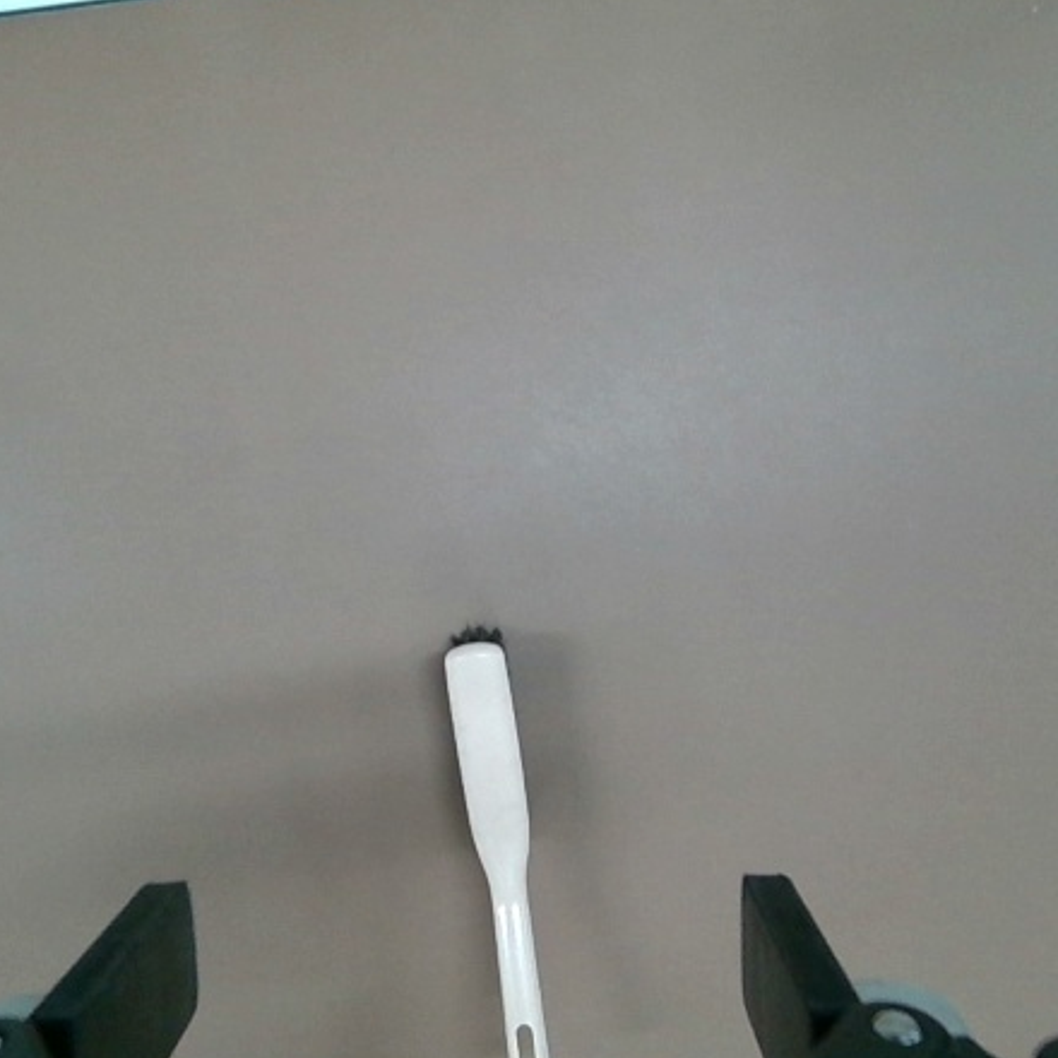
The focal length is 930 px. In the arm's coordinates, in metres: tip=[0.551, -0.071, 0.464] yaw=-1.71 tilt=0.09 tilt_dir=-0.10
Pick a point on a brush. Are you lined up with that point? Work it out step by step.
Brush: pixel (472, 664)
Spot straight below the gripper: (510, 626)
Gap right in the picture ≈ -0.024 m
Gap up in the picture ≈ -0.019 m
Picture right, in the arm's axes = (cos(yaw), sin(yaw)) = (cos(-1.71), sin(-1.71)) = (-0.139, -0.990)
Picture up, in the arm's axes = (-sin(yaw), cos(yaw)) = (0.990, -0.139)
Move = gap right × picture right + gap up × picture up = -0.024 × (-0.139, -0.990) + (-0.019) × (0.990, -0.139) = (-0.015, 0.026) m
New position = tip + move = (0.551, -0.071) + (-0.015, 0.026) = (0.536, -0.045) m
Length of the move = √((-0.015)² + 0.026²) = 0.030 m
Lined up (within 0.02 m)? 0.030 ≥ 0.02, so no
